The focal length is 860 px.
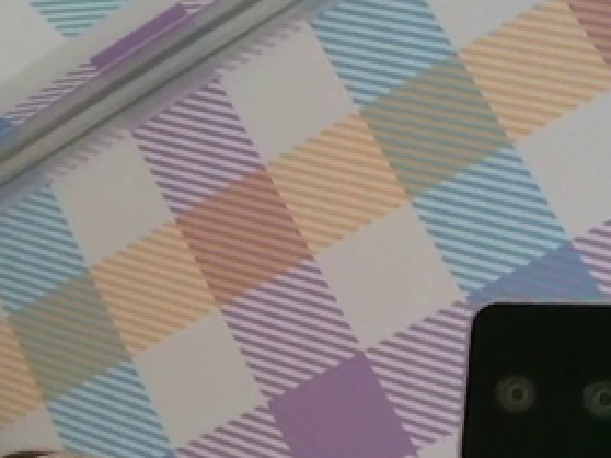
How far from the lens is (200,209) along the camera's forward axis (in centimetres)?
73.5

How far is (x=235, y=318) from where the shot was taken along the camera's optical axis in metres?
0.709

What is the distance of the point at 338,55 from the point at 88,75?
210mm

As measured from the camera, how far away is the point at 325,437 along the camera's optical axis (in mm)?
675

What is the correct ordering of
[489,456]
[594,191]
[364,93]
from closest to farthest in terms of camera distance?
[489,456] < [594,191] < [364,93]

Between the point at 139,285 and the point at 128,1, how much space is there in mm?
229

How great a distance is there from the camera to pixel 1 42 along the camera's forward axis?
641 mm

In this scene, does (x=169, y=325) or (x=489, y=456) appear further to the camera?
(x=169, y=325)

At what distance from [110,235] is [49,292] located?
0.246ft

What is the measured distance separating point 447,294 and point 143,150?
28.8cm

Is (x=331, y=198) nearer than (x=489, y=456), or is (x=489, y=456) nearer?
(x=489, y=456)

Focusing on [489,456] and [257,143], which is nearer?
[489,456]

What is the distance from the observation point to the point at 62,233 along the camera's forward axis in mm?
752

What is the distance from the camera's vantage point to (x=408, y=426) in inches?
26.22

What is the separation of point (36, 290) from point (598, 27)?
1.662ft

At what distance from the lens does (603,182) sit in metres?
0.681

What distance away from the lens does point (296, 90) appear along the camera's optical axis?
74.3cm

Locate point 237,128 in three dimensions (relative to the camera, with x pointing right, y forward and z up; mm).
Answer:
(-59, 745, 84)

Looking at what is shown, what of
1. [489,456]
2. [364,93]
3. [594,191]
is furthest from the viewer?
[364,93]

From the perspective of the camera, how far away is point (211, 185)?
0.738 metres

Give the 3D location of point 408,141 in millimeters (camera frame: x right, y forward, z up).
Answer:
(81, 716, 68)

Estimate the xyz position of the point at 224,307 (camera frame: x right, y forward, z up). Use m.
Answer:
(-0.068, 0.713, -0.066)

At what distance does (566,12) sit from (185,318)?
0.386 metres
